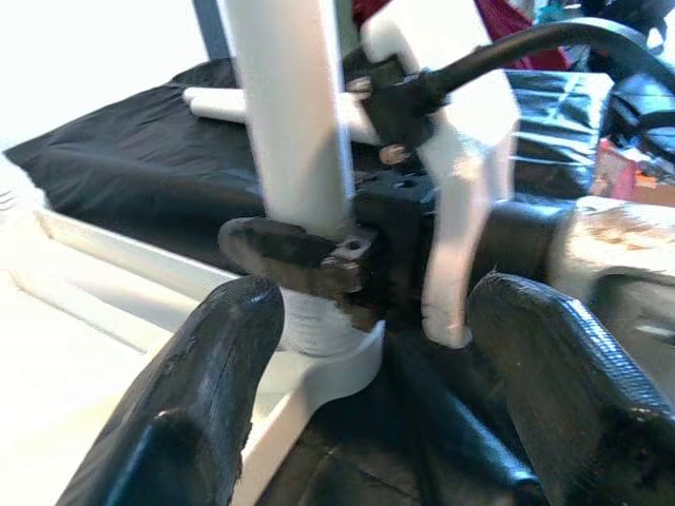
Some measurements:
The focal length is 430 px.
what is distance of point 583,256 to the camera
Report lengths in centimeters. Approximately 11.6 centimeters
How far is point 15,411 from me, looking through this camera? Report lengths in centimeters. Approximately 21.5 centimeters
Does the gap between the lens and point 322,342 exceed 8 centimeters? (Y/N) Y
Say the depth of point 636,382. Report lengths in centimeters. Approximately 6.0 centimeters
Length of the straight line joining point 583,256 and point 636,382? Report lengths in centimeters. Approximately 6.4 centimeters
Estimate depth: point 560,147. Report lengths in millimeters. Approximately 388 millimeters
